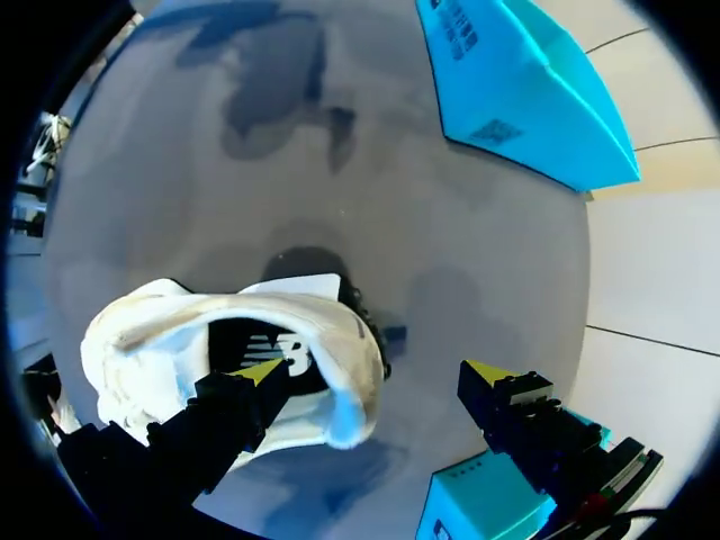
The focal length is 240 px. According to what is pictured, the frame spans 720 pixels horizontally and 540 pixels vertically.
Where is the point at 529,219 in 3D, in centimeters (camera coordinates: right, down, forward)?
(19.2, -7.1, 24.6)

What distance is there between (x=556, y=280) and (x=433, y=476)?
32.1cm

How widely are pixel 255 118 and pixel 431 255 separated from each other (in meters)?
0.210

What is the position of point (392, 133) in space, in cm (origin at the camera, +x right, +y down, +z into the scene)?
(1.6, -13.6, 19.5)

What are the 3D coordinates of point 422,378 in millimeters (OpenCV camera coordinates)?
(46, 100, 215)

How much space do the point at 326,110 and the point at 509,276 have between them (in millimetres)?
256

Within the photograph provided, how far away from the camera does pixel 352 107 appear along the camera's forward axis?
0.184 metres

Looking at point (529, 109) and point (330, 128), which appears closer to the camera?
point (529, 109)

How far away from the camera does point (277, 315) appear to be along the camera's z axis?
95 mm

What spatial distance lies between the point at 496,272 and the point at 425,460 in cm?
24.3

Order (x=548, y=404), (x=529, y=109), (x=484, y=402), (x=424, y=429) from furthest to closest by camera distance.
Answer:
(x=424, y=429) → (x=529, y=109) → (x=484, y=402) → (x=548, y=404)

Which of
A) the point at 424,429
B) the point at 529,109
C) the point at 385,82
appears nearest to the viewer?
the point at 529,109

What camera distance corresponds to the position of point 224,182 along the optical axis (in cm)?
15.9

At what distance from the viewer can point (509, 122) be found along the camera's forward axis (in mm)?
156

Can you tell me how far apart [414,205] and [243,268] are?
156 millimetres

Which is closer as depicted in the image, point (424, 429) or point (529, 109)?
point (529, 109)

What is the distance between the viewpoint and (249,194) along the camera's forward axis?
0.546ft

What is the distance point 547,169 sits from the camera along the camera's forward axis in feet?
0.769

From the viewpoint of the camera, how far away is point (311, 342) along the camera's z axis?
92 mm

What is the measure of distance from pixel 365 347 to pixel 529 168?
311mm

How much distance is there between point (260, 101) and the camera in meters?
0.160

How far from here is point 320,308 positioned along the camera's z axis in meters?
0.111

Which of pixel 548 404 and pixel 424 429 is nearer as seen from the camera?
pixel 548 404
